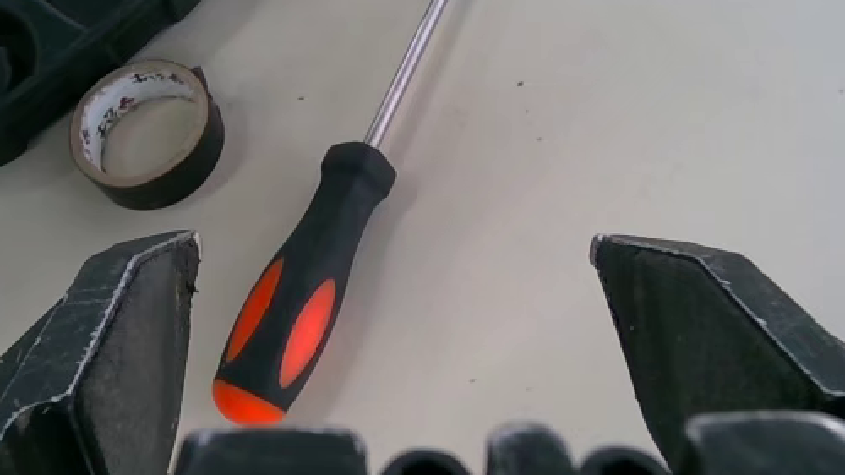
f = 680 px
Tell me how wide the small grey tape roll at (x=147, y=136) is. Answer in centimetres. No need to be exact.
The small grey tape roll at (x=147, y=136): about 5 cm.
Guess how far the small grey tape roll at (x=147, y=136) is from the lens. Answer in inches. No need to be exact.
The camera is 9 in from the small grey tape roll at (x=147, y=136).
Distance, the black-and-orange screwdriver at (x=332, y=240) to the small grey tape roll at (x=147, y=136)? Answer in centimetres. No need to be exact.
approx 8 cm
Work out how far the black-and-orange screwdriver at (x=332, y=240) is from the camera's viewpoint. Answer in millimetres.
I'd estimate 201 mm.
